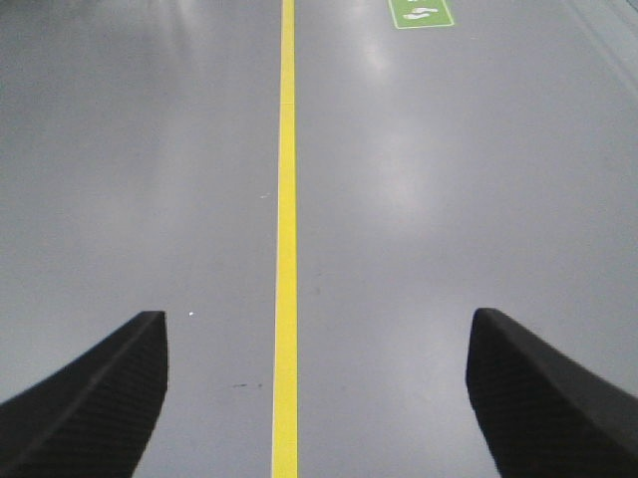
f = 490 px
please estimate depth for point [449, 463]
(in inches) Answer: Point [449, 463] sits about 41.0 in away.
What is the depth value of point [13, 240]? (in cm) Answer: Approximately 147.9 cm.
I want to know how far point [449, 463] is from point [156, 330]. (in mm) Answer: Estimated: 1093 mm.
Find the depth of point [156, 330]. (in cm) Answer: 11.1 cm, roughly.
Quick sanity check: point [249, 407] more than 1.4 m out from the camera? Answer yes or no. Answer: No
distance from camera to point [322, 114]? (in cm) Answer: About 186.2 cm from the camera.
